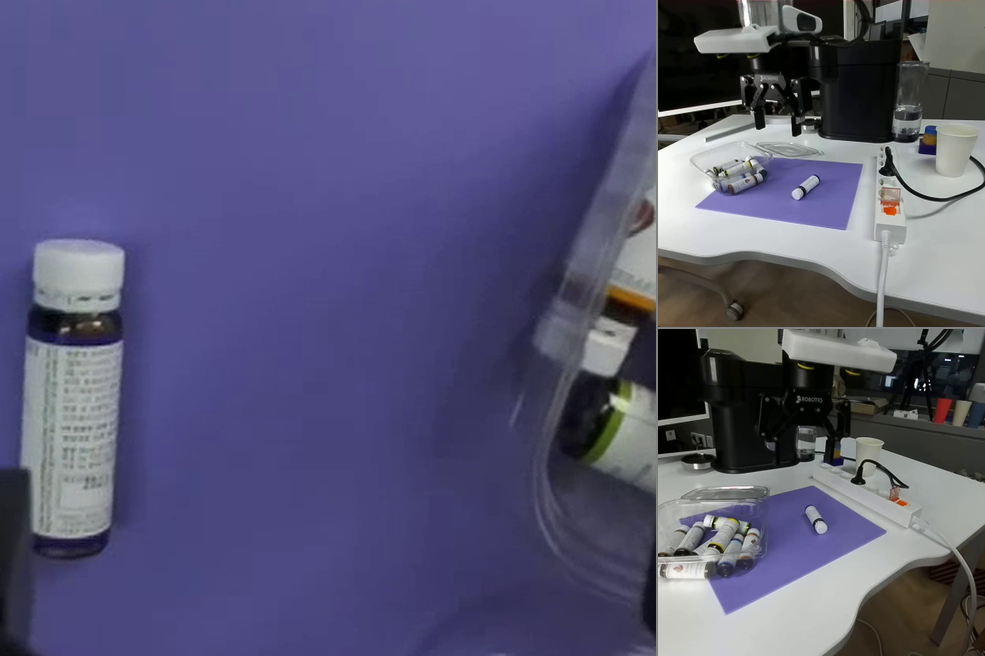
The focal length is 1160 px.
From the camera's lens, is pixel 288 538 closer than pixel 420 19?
No

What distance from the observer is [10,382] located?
0.290 metres

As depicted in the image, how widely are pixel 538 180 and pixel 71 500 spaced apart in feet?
0.463

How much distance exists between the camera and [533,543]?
331 millimetres

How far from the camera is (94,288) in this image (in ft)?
0.889

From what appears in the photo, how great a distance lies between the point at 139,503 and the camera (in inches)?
12.07

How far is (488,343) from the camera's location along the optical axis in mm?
313

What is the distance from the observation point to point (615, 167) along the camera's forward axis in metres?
0.297

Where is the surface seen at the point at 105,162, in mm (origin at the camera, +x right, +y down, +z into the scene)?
(-55, -41, 281)

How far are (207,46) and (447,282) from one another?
0.280ft

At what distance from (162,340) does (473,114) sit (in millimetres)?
95

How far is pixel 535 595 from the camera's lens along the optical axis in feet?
1.102

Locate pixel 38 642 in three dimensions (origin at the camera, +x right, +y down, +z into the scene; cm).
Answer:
(-8.0, 8.8, 31.2)

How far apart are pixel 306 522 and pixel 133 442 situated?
0.174ft

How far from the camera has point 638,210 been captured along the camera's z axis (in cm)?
28.1

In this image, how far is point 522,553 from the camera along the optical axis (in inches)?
13.05

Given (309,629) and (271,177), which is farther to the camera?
(309,629)

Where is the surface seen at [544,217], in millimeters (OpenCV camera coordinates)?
(53, -28, 306)

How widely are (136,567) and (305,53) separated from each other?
0.465 ft

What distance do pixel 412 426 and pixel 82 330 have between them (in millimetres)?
95
